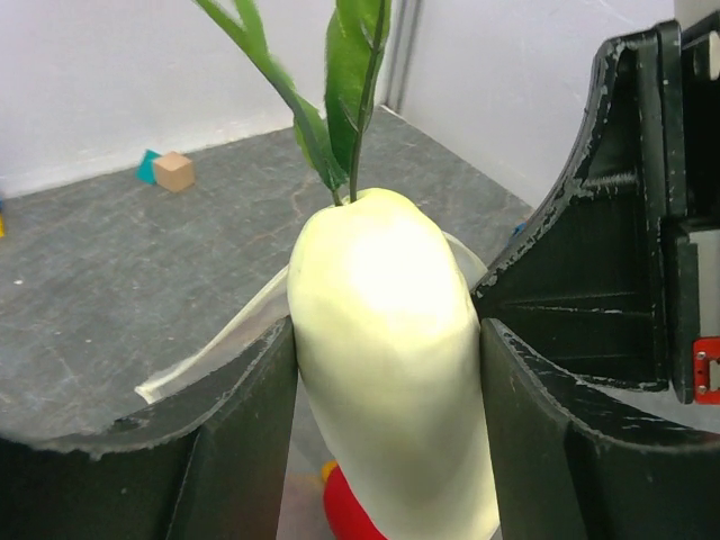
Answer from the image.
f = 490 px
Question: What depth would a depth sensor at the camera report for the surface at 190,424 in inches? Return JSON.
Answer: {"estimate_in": 3.0}

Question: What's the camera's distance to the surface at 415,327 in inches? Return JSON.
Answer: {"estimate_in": 5.0}

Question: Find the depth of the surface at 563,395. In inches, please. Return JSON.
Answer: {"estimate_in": 3.4}

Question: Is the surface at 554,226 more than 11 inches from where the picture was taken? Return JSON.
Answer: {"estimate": false}

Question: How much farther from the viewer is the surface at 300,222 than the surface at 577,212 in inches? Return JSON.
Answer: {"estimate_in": 16.4}

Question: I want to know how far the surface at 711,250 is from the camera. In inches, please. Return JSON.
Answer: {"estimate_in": 4.4}

